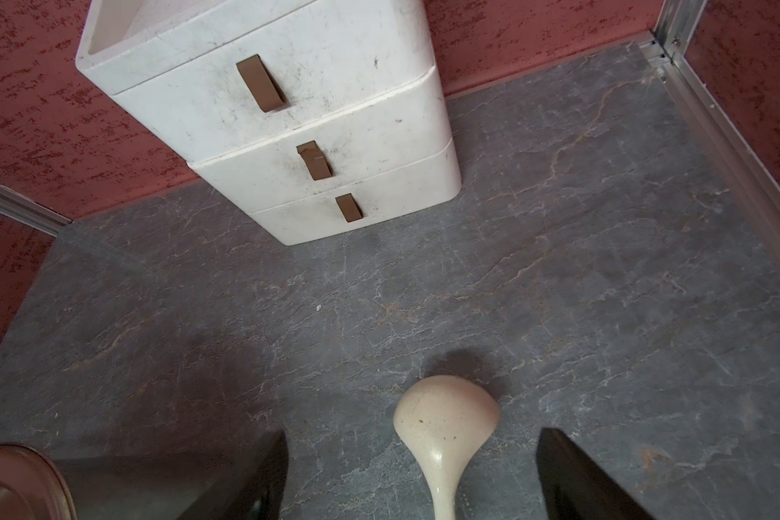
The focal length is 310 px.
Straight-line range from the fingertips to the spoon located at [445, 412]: 0.161m.
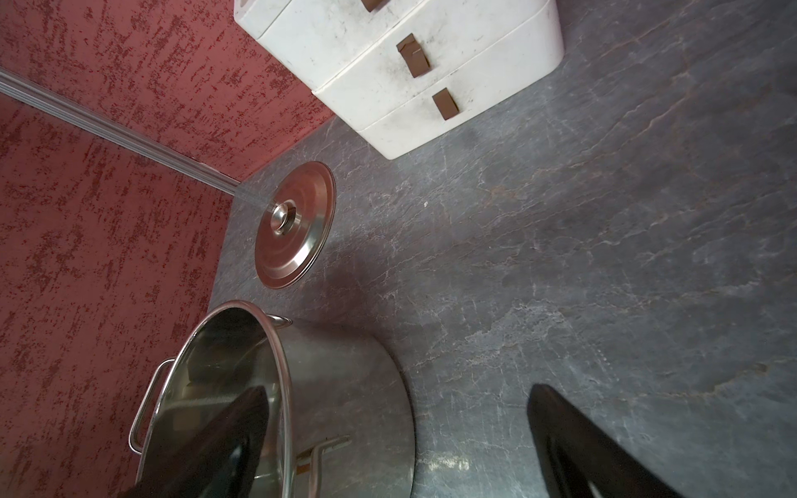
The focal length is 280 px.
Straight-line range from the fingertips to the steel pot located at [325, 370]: 0.162m.
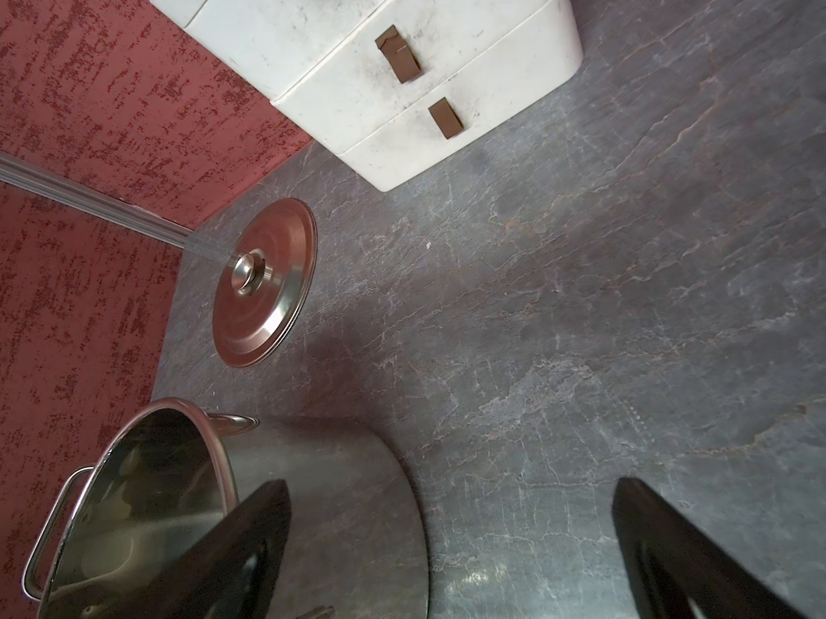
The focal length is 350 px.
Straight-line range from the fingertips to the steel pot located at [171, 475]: 0.361m.
